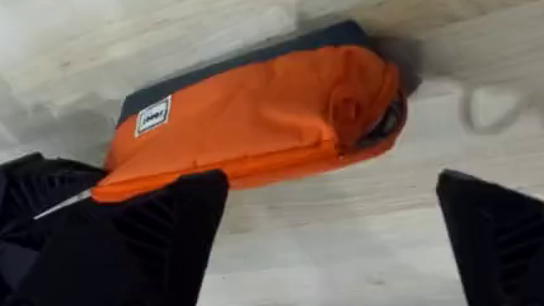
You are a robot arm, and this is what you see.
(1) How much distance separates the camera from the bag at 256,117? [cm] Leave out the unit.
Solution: 26.9
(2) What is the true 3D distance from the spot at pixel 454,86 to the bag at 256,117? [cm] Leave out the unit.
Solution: 13.4
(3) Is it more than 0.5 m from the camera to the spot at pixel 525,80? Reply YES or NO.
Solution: NO
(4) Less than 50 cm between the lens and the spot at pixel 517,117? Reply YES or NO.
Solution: YES
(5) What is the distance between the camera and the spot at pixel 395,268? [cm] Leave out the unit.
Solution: 39.6
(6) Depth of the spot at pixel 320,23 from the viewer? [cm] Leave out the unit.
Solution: 30.6
